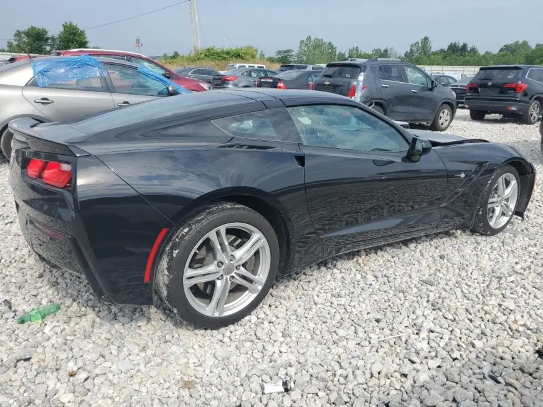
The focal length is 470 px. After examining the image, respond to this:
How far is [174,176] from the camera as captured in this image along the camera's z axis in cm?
253

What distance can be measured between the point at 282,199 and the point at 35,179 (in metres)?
1.41

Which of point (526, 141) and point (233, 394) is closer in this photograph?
point (233, 394)

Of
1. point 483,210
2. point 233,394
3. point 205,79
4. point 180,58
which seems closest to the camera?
point 233,394

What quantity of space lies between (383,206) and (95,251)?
209 centimetres

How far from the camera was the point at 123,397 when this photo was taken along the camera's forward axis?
2.35m

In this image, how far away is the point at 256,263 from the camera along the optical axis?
3.00 meters

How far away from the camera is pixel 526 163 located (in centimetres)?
450

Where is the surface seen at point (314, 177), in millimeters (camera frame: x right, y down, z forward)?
(283, -173, 3074)

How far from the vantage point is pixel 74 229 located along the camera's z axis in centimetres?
239

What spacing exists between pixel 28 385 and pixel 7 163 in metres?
5.42

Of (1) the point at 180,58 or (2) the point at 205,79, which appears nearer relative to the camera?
(2) the point at 205,79

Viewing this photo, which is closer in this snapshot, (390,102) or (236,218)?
(236,218)

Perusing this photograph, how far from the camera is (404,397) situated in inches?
94.0

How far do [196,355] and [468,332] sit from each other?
1.69m

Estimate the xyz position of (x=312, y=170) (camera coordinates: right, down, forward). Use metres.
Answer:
(0.27, -0.21, 3.07)

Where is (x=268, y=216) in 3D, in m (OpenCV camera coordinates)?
(-0.02, 0.08, 2.97)

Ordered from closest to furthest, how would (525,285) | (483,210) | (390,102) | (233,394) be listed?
(233,394)
(525,285)
(483,210)
(390,102)

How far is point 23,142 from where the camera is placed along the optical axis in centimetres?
283

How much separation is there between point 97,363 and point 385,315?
5.89ft

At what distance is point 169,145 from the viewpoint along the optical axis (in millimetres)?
2639

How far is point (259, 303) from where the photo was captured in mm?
3051

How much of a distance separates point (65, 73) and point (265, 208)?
4.89m
